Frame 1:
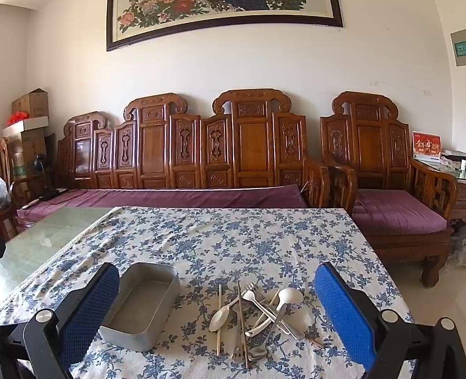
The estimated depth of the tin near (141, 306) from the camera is 442mm.
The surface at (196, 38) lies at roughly 1463mm from the camera.
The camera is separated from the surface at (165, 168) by 1636mm.
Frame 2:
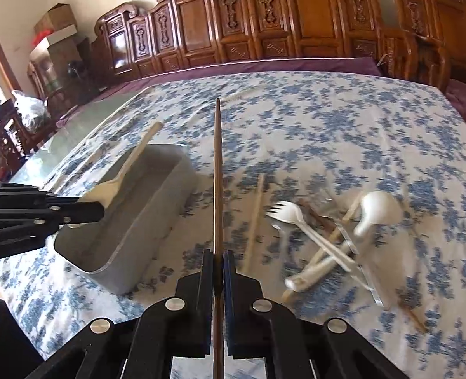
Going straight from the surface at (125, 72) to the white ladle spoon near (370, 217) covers 1922mm.
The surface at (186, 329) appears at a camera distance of 68mm.
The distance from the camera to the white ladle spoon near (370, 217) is 216mm.
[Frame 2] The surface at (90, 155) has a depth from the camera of 492mm.
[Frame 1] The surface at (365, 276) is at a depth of 499mm.
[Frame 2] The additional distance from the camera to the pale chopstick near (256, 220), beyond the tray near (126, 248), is 53mm.
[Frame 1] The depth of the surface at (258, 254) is 630mm.
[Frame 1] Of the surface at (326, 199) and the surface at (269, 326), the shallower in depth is the surface at (269, 326).
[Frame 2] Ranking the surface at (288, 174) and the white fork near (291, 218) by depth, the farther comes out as the surface at (288, 174).
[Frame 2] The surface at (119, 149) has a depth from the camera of 487mm.
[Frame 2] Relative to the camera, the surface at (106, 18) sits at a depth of 1336mm.
